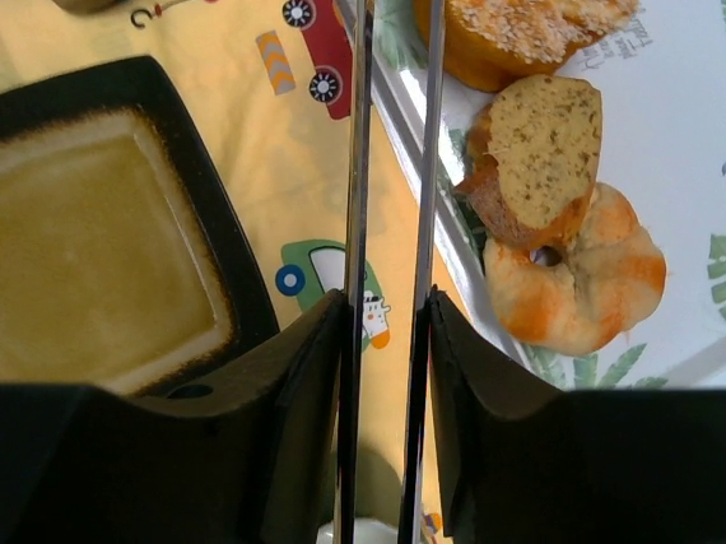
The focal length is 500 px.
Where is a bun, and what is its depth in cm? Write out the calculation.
Location: (569, 307)
Edges: (498, 318), (649, 239)
Span in the image = √((649 − 498)² + (318 − 239)²) = 170 px
True span ≈ 10.1 cm
Distance from the camera = focal length × true span ÷ span in the image = 500 × 10.1 ÷ 170 = 29.7 cm
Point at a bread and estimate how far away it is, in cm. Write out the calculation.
Location: (533, 143)
Edges: (512, 247), (549, 76)
Span in the image = √((549 − 512)² + (247 − 76)²) = 175 px
True span ≈ 10.8 cm
Distance from the camera = focal length × true span ÷ span in the image = 500 × 10.8 ÷ 175 = 30.9 cm
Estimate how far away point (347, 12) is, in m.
0.316
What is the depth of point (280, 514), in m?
0.076
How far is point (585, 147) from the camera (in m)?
0.281
